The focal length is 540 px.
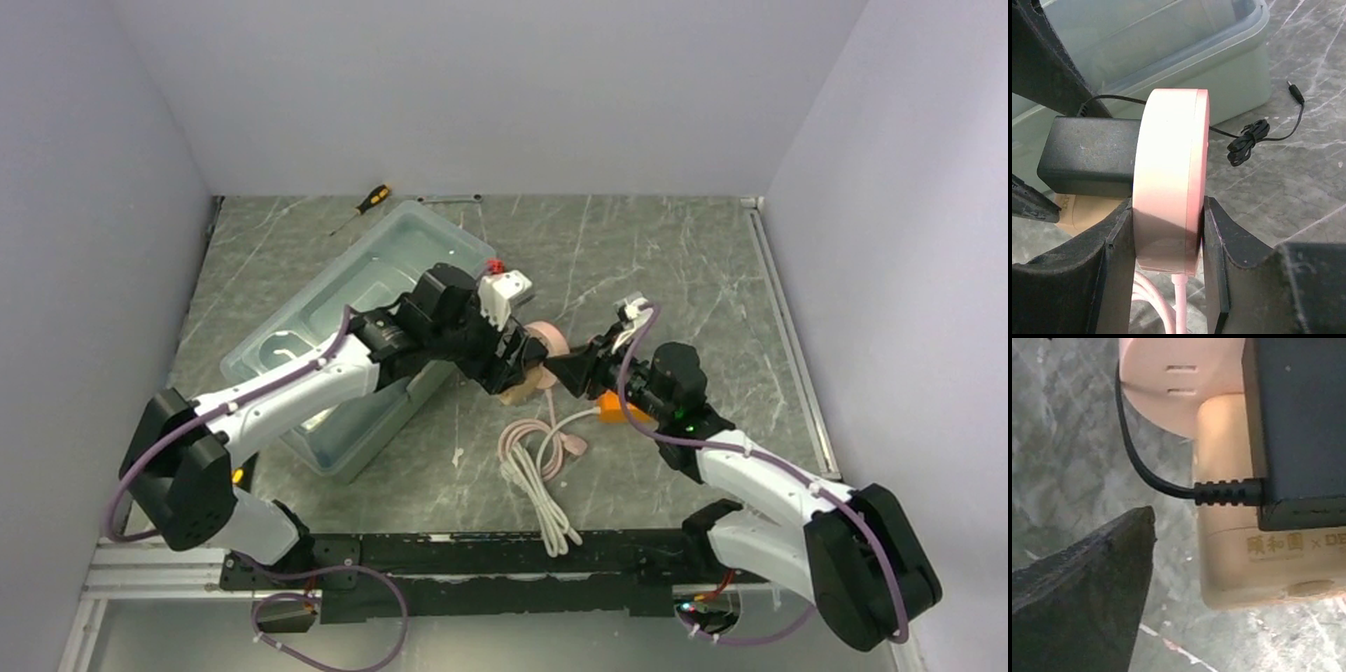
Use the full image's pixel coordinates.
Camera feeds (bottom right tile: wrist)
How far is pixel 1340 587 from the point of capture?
15.2 cm

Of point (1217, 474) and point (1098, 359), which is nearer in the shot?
point (1217, 474)

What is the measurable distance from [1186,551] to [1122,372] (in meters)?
0.17

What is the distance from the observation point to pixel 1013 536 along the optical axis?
11.90 inches

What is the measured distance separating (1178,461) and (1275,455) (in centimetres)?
18.8

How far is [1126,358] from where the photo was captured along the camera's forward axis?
0.14 m

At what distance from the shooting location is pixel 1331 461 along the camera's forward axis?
0.11 m

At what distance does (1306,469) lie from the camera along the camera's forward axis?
110 millimetres

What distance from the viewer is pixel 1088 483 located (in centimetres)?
30.0

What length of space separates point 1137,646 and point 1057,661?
21.4 centimetres

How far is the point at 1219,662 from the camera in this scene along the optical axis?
0.31 m

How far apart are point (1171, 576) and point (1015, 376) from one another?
0.433ft

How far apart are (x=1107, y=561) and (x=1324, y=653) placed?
0.22 metres

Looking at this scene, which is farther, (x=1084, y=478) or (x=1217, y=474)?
(x=1084, y=478)

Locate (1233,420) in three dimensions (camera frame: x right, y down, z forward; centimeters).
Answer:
(1.6, -2.5, 15.8)

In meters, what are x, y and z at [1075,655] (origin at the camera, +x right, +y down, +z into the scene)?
(-0.018, 0.026, 0.104)

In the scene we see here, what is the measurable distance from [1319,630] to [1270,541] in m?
0.18

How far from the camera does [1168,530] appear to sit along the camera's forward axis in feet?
0.99

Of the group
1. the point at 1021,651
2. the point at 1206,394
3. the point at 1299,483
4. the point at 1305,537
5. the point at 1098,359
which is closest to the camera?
the point at 1021,651

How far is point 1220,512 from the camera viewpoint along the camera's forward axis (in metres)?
0.14

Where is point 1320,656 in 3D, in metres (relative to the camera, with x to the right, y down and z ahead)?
(0.081, 0.087, 0.305)

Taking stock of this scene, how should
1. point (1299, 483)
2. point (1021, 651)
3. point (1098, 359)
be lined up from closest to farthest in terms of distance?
point (1021, 651), point (1299, 483), point (1098, 359)

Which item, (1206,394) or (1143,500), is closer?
(1206,394)
